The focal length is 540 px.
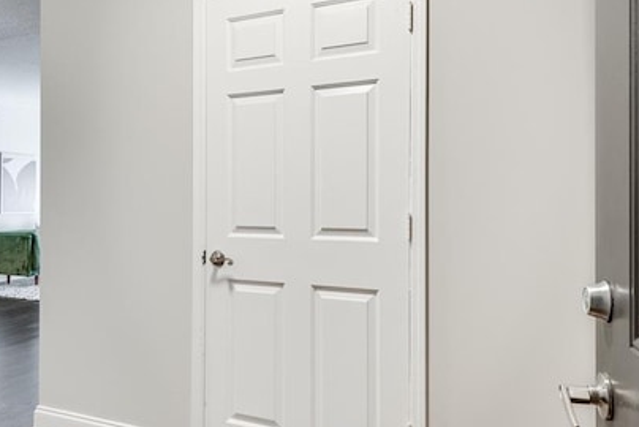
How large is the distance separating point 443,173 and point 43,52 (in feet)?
6.79

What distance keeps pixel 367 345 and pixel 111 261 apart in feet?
4.22

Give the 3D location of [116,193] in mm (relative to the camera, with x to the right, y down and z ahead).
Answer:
(-963, -94, 2491)

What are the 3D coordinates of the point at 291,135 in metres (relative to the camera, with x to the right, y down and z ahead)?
(-0.11, -0.31, 2.12)

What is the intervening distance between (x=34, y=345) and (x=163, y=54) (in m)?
3.06

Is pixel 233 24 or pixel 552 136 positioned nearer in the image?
pixel 552 136

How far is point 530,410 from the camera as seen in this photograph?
6.05 ft

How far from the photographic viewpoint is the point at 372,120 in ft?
6.55

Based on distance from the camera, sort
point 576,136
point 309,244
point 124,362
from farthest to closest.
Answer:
point 124,362 → point 309,244 → point 576,136

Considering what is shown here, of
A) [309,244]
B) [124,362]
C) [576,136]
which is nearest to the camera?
[576,136]

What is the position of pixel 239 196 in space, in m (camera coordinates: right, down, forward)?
(-0.34, -0.07, 2.23)

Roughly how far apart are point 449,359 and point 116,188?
1641mm

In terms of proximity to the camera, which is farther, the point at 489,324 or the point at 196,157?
the point at 196,157

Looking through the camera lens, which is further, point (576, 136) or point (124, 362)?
point (124, 362)

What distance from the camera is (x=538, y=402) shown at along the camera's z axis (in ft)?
6.01

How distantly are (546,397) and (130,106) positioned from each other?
2.04 meters

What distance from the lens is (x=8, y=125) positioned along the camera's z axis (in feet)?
24.3

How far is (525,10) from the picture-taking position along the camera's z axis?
1813 millimetres

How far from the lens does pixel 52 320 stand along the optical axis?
266 centimetres

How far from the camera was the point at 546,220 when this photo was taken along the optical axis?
181cm

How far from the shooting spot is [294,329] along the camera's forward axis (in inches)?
84.3

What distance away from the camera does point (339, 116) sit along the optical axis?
2.04 meters

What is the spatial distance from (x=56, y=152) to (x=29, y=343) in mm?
2412
